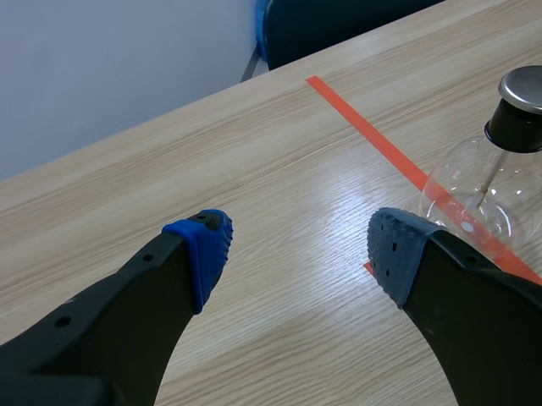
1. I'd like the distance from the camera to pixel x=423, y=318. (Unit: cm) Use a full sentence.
The distance from the camera to pixel x=423, y=318 is 10.8 centimetres.
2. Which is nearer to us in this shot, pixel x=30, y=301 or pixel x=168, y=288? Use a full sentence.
Of the two, pixel x=30, y=301 and pixel x=168, y=288, the one nearest the camera is pixel x=168, y=288.
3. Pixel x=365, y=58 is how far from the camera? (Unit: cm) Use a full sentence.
Seen from the camera, pixel x=365, y=58 lies at a depth of 53.4 centimetres.
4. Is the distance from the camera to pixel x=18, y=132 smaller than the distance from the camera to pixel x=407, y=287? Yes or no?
no
